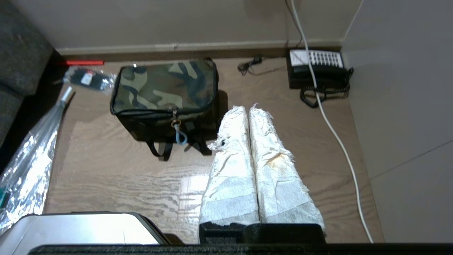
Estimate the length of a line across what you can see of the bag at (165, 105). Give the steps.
Real size ~ 29.7 cm
Edges: (161, 64), (170, 153)
Size in pixels = sqrt((170 - 161)**2 + (153 - 64)**2) = 89 px
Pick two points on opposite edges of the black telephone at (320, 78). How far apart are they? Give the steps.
Real size ~ 21.5 cm
Edges: (288, 77), (348, 80)
Size in pixels = sqrt((348 - 288)**2 + (80 - 77)**2) = 60 px
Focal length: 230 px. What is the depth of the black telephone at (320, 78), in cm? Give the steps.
Depth = focal length * real size / size in pixels = 230 * 21.5 / 60 = 82.4 cm
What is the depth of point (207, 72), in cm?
70.9
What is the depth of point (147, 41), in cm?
89.1
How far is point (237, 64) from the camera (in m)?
0.94
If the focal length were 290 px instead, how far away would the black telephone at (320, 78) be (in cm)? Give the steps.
Depth = focal length * real size / size in pixels = 290 * 21.5 / 60 = 103.9 cm
